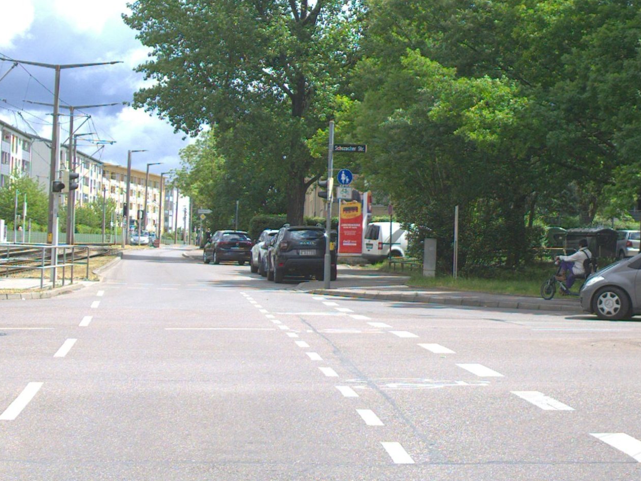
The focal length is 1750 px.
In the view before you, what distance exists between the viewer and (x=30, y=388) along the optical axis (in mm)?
14884

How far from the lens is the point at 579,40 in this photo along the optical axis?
43.4 metres

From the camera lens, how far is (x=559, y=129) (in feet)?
136

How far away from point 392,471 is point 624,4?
28.0m

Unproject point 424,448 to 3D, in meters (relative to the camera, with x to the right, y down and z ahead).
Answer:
(0.67, 1.34, 11.39)

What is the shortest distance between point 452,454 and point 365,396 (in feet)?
12.1

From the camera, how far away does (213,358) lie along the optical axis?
1847 cm

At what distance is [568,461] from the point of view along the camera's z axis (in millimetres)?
10806

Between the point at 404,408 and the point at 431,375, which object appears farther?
the point at 431,375

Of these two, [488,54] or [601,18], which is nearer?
[601,18]

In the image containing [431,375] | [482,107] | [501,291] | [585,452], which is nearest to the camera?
[585,452]

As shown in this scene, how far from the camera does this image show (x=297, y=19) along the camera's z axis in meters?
79.1

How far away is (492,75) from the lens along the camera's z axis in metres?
45.8

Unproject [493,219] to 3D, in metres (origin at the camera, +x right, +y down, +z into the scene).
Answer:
(4.71, -0.57, 47.79)

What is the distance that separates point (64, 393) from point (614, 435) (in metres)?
4.84

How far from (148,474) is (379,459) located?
1489mm

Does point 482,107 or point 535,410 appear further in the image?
point 482,107

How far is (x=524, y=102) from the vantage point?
42063mm

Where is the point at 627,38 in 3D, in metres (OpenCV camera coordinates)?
(7.00, -4.57, 40.04)

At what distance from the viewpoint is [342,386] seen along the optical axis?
1570 centimetres

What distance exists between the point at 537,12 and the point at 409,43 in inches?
299

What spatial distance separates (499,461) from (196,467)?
6.15 ft

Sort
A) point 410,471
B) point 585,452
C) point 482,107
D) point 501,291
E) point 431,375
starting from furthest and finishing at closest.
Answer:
1. point 482,107
2. point 501,291
3. point 431,375
4. point 585,452
5. point 410,471
